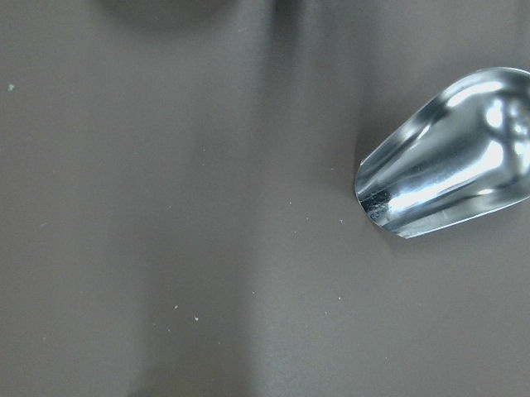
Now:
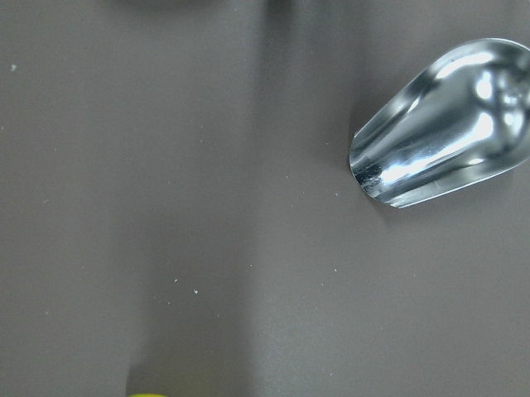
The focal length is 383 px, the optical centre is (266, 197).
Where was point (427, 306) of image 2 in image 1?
[433, 336]
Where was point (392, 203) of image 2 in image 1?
[399, 233]
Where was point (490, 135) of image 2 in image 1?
[500, 164]
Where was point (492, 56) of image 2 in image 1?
[503, 85]
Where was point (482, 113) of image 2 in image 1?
[492, 142]
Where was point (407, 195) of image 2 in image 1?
[415, 224]
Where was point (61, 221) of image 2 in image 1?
[60, 245]
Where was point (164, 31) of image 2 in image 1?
[166, 51]
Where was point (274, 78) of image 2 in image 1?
[279, 101]
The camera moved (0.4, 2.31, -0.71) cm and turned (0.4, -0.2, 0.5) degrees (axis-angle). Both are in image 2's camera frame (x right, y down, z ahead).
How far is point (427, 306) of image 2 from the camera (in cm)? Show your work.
Same point in image 1: (433, 336)
Lens distortion: small
Without the rotation = (433, 336) rotated by (-0.4, 0.2, -0.5) degrees = (436, 338)
Disparity in y = 338 - 306 = 32 px
Pixels from centre = 338 - 197 = 141 px
Depth = (focal length · move down - pixels from centre · move ahead) / disparity = (383 · 2.31 - 141 · (-0.71)) / 32 = (884.73 - (-100.11)) / 32 = 984.84 / 32 = 30.8 cm
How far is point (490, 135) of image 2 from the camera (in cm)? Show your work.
Same point in image 1: (500, 164)
Lens distortion: small
Without the rotation = (500, 164) rotated by (-0.4, 0.2, -0.5) degrees = (501, 165)
Disparity in y = 165 - 135 = 30 px
Pixels from centre = 165 - 197 = -32 px
Depth = (focal length · move down - pixels from centre · move ahead) / disparity = (383 · 2.31 - (-32) · (-0.71)) / 30 = (884.73 - 22.72) / 30 = 862.01 / 30 = 28.7 cm
